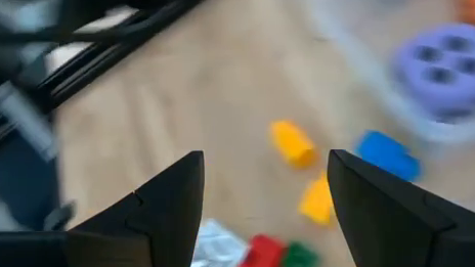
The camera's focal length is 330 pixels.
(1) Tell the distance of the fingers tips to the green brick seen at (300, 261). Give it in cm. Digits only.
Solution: 27.9
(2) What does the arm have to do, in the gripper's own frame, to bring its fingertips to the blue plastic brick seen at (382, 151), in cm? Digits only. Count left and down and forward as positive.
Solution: (-14.3, 10.8, 20.7)
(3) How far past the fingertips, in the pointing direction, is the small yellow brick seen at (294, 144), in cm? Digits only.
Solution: 24.7
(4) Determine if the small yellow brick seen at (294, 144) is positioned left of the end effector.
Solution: no
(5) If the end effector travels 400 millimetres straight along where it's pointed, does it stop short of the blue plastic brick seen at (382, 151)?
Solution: no
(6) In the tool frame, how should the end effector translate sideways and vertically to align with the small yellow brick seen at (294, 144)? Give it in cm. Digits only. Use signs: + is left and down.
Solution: (-6.0, 12.0)
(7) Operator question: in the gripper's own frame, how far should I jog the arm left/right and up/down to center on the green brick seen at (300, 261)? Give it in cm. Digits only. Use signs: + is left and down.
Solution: (-5.9, 21.5)
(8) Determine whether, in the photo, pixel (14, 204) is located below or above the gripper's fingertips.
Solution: below
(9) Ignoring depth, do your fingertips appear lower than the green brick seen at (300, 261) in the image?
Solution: no
